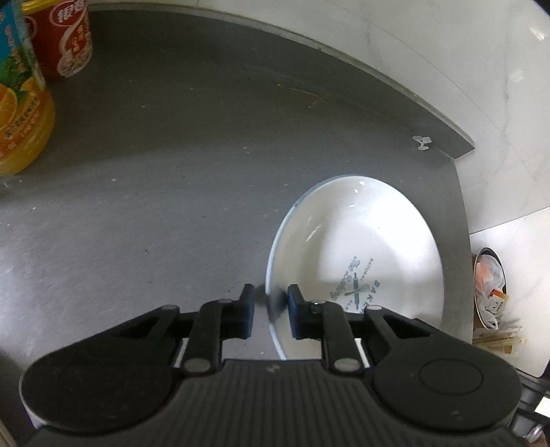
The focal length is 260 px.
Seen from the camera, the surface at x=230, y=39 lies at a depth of 7.3 in.
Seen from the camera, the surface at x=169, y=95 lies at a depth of 7.1 in.
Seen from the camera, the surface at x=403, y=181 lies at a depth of 10.0 in.
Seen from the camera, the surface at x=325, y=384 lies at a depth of 2.0 in.
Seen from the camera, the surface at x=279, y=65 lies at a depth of 8.5 in.
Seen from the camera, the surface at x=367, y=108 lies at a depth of 10.2 in.
